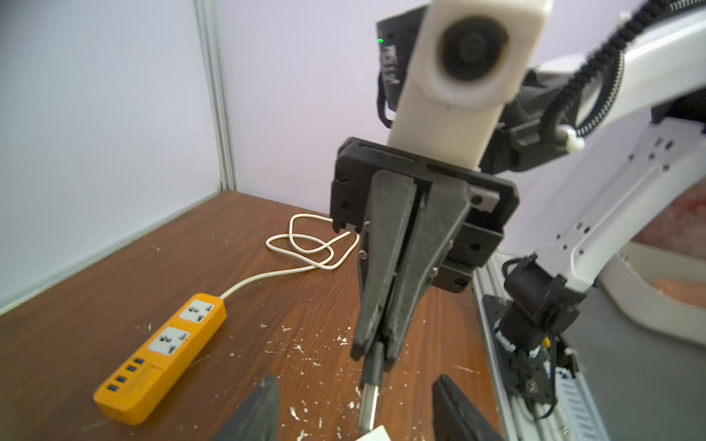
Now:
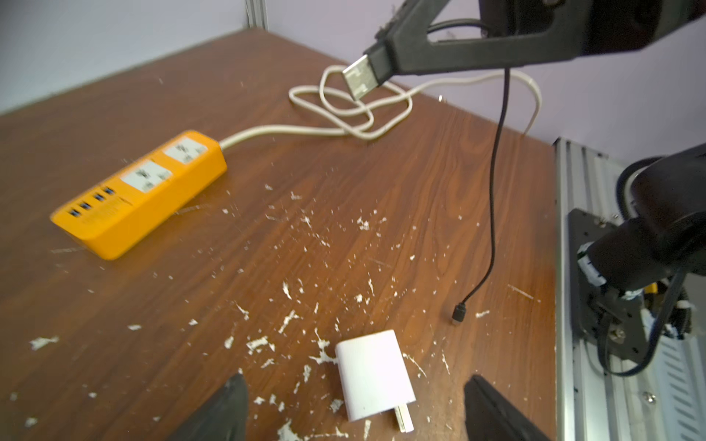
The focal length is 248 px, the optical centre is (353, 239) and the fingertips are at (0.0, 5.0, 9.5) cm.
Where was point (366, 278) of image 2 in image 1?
[353, 386]
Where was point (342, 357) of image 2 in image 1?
out of view
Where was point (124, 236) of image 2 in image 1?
[153, 399]
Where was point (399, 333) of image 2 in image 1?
[387, 426]
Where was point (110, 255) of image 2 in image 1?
[139, 419]
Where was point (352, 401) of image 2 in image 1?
out of view
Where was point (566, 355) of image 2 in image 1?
[506, 412]
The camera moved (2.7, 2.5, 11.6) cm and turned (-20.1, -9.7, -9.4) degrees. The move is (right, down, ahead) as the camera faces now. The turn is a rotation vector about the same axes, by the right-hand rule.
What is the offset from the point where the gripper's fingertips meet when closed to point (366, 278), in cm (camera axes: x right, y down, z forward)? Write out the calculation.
Same point in image 1: (353, 386)
Lens distortion: small, but non-square pixels can throw off triangulation
Depth ≈ 25.9 cm
Right of the camera ≈ 1.4 cm
Down from the camera ≈ 3.8 cm
Offset = (right, down, depth) - fingertips = (1.4, 3.8, 25.9) - (0.0, 5.0, 9.5) = (1.4, -1.2, 16.4) cm
If I closed now, would that point be between the fingertips? no
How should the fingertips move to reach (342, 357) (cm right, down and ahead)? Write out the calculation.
Same point in image 1: out of view, so can't triangulate
Depth ≈ 19.2 cm
Right of the camera ≈ -0.8 cm
Down from the camera ≈ 8.5 cm
Offset = (right, down, depth) - fingertips = (-0.8, 8.5, 19.2) - (0.0, 5.0, 9.5) = (-0.8, 3.5, 9.7) cm
If I closed now, would that point be between the fingertips? no
